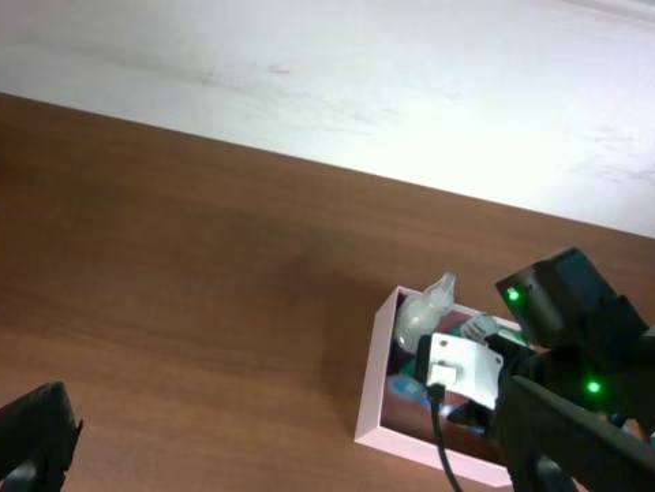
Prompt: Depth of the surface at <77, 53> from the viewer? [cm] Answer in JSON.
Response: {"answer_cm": 67.8}

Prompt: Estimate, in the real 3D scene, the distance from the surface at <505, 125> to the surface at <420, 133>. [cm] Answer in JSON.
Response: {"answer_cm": 13.2}

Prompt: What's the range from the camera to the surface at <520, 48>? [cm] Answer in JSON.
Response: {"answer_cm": 63.1}

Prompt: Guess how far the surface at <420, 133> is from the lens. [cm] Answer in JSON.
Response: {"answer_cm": 76.2}

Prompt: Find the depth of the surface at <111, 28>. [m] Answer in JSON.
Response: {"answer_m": 0.641}

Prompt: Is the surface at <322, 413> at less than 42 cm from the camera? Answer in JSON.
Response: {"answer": false}

